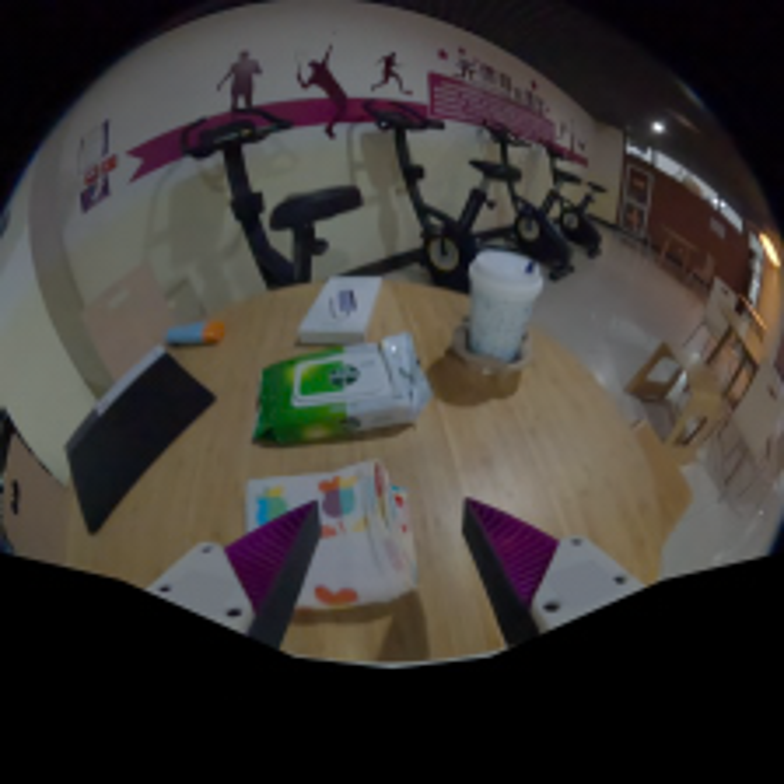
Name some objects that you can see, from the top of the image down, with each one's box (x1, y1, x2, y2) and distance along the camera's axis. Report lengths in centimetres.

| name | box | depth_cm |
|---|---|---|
| black exercise bike | [364, 102, 522, 290] | 173.8 |
| black exercise bike | [182, 108, 364, 287] | 73.6 |
| black exercise bike | [483, 122, 574, 280] | 241.6 |
| black exercise bike | [542, 147, 606, 259] | 300.1 |
| white plastic cup | [469, 248, 542, 360] | 30.4 |
| white box | [298, 276, 382, 346] | 48.5 |
| blue and orange tube | [164, 322, 224, 346] | 47.7 |
| green wet wipes pack | [256, 332, 430, 444] | 34.1 |
| white patterned cloth | [245, 462, 416, 609] | 20.5 |

